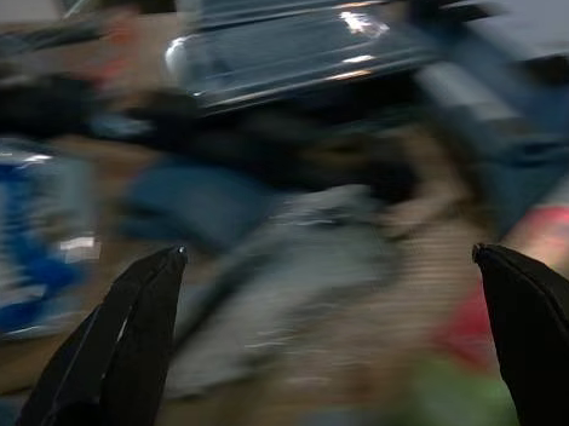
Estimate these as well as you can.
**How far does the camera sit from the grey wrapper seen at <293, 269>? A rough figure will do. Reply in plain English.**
The depth is 0.20 m.

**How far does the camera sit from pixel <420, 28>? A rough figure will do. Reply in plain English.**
The depth is 0.32 m.

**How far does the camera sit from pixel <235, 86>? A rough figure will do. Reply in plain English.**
The depth is 0.25 m.

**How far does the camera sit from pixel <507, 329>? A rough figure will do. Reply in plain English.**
The depth is 0.09 m.

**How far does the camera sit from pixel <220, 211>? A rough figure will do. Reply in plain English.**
The depth is 0.22 m.

